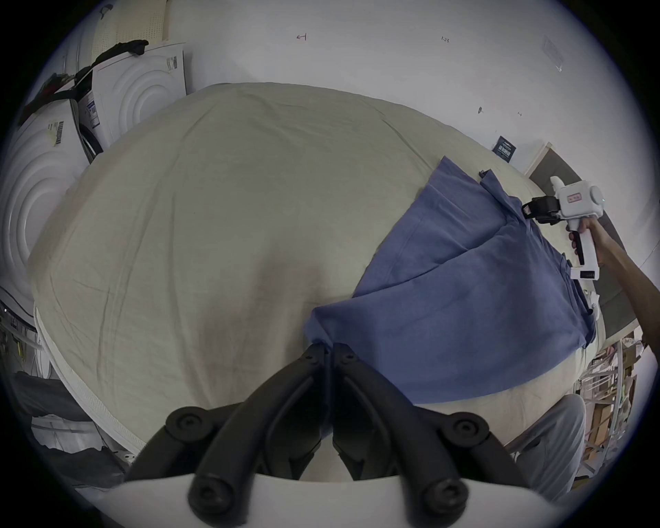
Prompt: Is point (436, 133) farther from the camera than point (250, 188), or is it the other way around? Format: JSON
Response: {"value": "point (436, 133)"}

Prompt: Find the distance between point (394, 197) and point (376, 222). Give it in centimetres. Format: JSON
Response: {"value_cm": 5.6}

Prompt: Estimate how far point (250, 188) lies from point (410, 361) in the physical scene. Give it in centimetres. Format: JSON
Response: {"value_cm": 21.9}

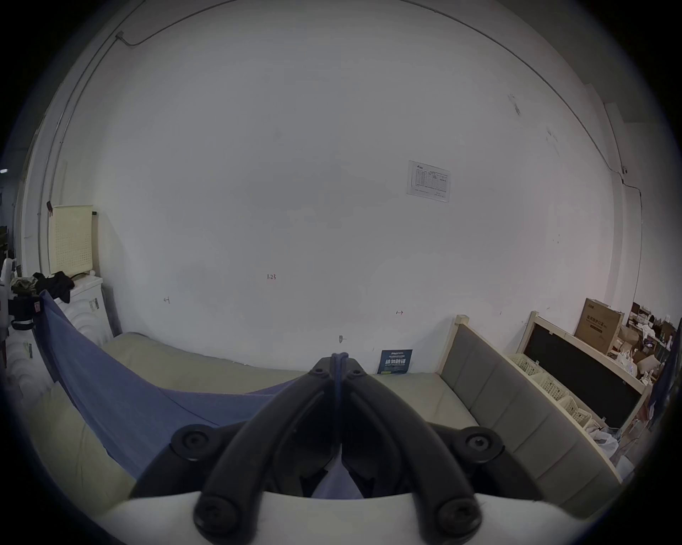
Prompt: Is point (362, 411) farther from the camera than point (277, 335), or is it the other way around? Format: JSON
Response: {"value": "point (277, 335)"}

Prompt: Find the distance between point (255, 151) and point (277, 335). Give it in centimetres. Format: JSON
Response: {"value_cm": 85.4}

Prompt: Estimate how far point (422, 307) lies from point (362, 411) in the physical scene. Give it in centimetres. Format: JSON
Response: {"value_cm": 96.1}

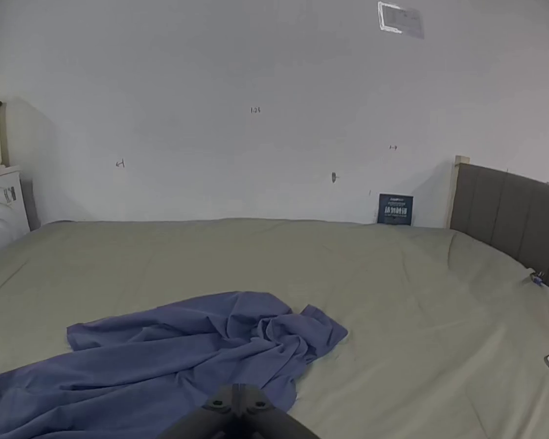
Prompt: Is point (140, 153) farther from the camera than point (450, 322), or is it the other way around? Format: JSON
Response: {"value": "point (140, 153)"}

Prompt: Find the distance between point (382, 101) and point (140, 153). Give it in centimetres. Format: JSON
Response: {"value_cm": 109.3}

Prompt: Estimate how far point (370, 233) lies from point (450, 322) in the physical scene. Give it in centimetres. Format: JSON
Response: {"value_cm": 55.5}

